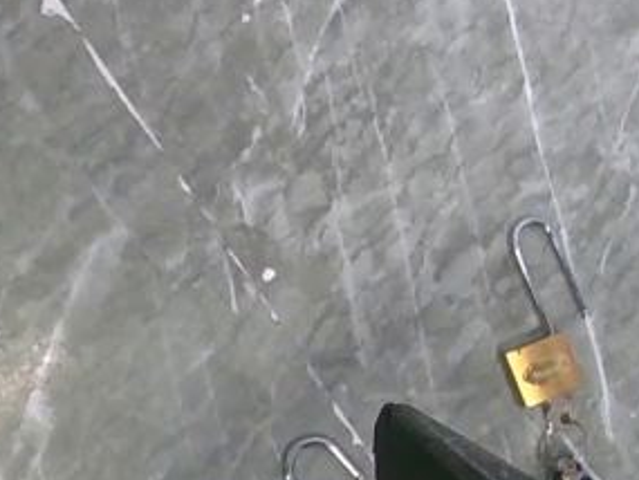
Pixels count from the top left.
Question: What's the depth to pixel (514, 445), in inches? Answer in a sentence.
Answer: From the lens, pixel (514, 445) is about 16.4in away.

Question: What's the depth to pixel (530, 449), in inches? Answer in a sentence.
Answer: From the lens, pixel (530, 449) is about 16.4in away.

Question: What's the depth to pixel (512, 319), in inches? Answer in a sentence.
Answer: From the lens, pixel (512, 319) is about 16.7in away.

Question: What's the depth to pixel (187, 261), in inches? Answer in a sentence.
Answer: From the lens, pixel (187, 261) is about 15.7in away.

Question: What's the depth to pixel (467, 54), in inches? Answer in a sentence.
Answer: From the lens, pixel (467, 54) is about 17.4in away.

